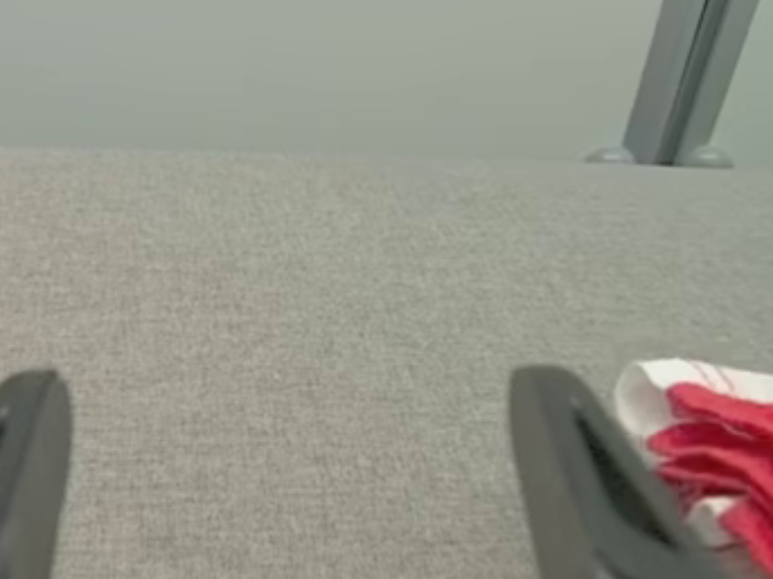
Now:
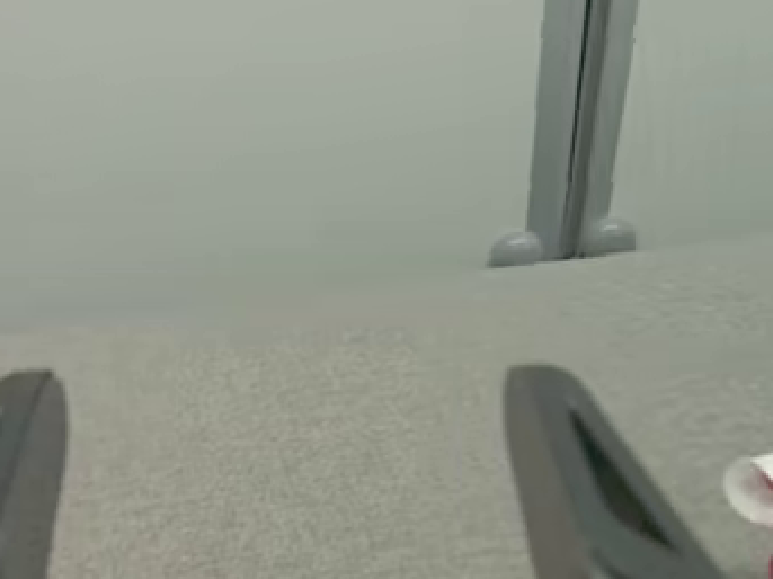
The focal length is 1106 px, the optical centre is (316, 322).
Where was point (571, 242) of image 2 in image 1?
[669, 154]
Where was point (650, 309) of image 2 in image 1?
out of view
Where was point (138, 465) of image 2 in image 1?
[232, 281]
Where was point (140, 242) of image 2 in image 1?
[228, 90]
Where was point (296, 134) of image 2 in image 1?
[406, 2]
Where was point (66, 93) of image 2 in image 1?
out of view
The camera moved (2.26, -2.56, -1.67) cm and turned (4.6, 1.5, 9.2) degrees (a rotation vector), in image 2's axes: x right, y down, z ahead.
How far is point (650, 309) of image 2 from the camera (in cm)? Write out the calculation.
Same point in image 1: out of view, so can't triangulate
Depth by eye ~ 42.7 cm
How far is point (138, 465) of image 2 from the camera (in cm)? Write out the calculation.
Same point in image 1: (232, 281)
Lens distortion: small
Without the rotation = (232, 281) rotated by (-4.6, -1.5, -9.2) degrees = (204, 386)
Shift in y = 386 - 465 = -79 px
Pixels from centre = 386 - 322 = 64 px
Depth = (focal length * move down - pixels from centre * move ahead) / shift = (1106 * (-2.56) - 64 * (-1.67)) / (-79) = (-2831.36 - (-106.88)) / (-79) = -2724.48 / (-79) = 34.5 cm
